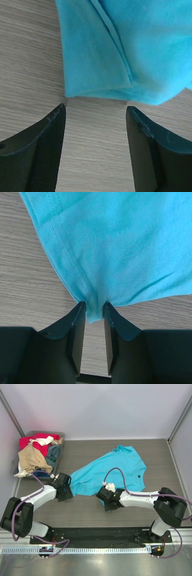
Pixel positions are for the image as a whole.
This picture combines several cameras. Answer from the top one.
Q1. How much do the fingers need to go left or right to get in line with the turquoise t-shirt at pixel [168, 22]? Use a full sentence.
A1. With respect to the gripper tips, the lateral displacement of the turquoise t-shirt at pixel [168, 22] is 4.0 cm right.

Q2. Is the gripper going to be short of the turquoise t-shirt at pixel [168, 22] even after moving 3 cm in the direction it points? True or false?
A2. false

